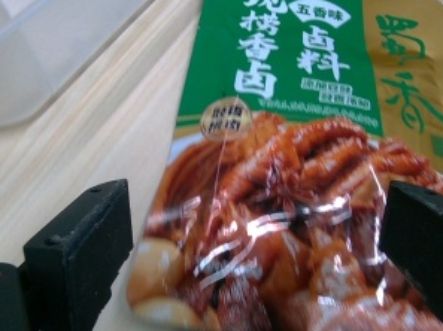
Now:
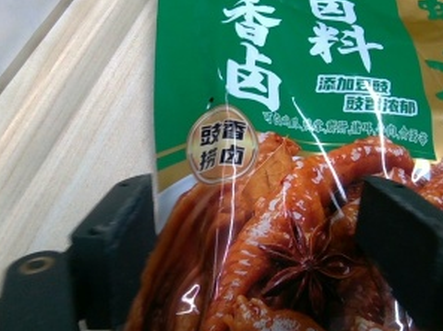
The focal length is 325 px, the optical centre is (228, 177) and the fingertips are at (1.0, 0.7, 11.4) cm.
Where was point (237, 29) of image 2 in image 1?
[247, 52]
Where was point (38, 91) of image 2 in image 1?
[108, 73]
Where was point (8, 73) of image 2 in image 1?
[90, 59]
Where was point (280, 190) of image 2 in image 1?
[265, 145]
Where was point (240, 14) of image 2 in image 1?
[250, 43]
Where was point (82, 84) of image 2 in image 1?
[140, 72]
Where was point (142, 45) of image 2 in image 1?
[183, 52]
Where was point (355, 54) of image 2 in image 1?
[329, 70]
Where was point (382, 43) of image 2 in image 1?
[350, 65]
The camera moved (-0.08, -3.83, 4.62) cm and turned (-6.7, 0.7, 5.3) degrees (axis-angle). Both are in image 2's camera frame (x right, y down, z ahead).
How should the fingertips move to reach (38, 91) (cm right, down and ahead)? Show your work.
Match in image 1: (108, 73)
Lens distortion: small
Corrected for the turn = (108, 73) rotated by (6.7, -0.7, -5.3) degrees = (87, 41)
Shift in y = 41 - 91 = -50 px
Pixels from centre = 41 - 177 = -136 px
Depth = (focal length × move down - pixels from centre × move ahead) / shift = (325 × (-3.83) - (-136) × 4.62) / (-50) = (-1244.75 - (-628.32)) / (-50) = -616.43 / (-50) = 12.3 cm
Right of the camera = (x - centre x) × depth / focal length = (38 - 228) × 12.3 / 325 = -7.2 cm
Down from the camera = (y - centre y) × depth / focal length = (91 - 177) × 12.3 / 325 = -3.3 cm
From the fingertips = (right, down, depth) - fingertips = (-7.2, -3.3, 12.3) - (1.0, 0.7, 11.4) = (-8.2, -4.0, 0.9) cm
Would closing now pinch that exact spot? no
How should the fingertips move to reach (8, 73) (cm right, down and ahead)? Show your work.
Match in image 1: (90, 59)
Lens distortion: small
Corrected for the turn = (90, 59) rotated by (6.7, -0.7, -5.3) degrees = (66, 28)
Shift in x = 66 - 8 = 58 px
Pixels from centre = 66 - 228 = -162 px
Depth = (focal length × move right - pixels from centre × move ahead) / shift = (325 × (-0.08) - (-162) × 4.62) / 58 = (-26 - (-748.44)) / 58 = 722.44 / 58 = 12.5 cm
Right of the camera = (x - centre x) × depth / focal length = (8 - 228) × 12.5 / 325 = -8.5 cm
Down from the camera = (y - centre y) × depth / focal length = (73 - 177) × 12.5 / 325 = -4.0 cm
From the fingertips = (right, down, depth) - fingertips = (-8.5, -4.0, 12.5) - (1.0, 0.7, 11.4) = (-9.5, -4.7, 1.1) cm
Would closing now pinch that exact spot? no
